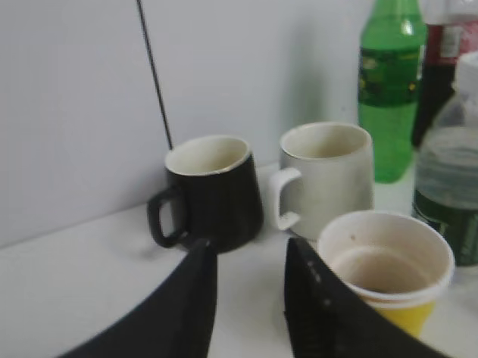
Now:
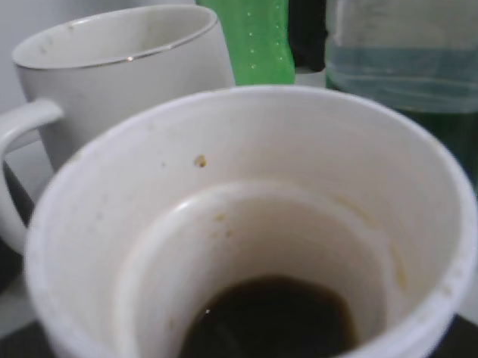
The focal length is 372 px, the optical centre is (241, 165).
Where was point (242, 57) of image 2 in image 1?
[379, 148]
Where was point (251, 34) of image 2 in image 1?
[387, 137]
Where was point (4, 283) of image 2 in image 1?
[254, 239]
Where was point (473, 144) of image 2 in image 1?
[463, 221]
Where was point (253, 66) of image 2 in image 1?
[385, 154]
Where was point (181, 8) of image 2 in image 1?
[352, 128]
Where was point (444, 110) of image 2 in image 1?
[451, 207]
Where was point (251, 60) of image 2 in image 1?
[385, 150]
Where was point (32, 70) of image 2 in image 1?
[293, 157]
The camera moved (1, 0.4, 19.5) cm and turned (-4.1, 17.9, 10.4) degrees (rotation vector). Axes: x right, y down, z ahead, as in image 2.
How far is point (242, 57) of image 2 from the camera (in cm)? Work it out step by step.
Match in image 1: (379, 148)
Lens distortion: small
Corrected for the turn = (379, 148) rotated by (4.1, -17.9, -10.4) degrees = (251, 110)
Parallax in y = 110 - 57 = 53 px
Pixels from centre = 110 - 165 = -55 px
Depth = (focal length * move down - pixels from centre * move ahead) / parallax = (372 * 0.4 - (-55) * 19.5) / 53 = (148.8 - (-1072.5)) / 53 = 1221.3 / 53 = 23.0 cm
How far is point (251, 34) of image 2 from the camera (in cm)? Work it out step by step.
Match in image 1: (387, 137)
Lens distortion: small
Corrected for the turn = (387, 137) rotated by (4.1, -17.9, -10.4) degrees = (256, 98)
Parallax in y = 98 - 34 = 64 px
Pixels from centre = 98 - 165 = -67 px
Depth = (focal length * move down - pixels from centre * move ahead) / parallax = (372 * 0.4 - (-67) * 19.5) / 64 = (148.8 - (-1306.5)) / 64 = 1455.3 / 64 = 22.7 cm
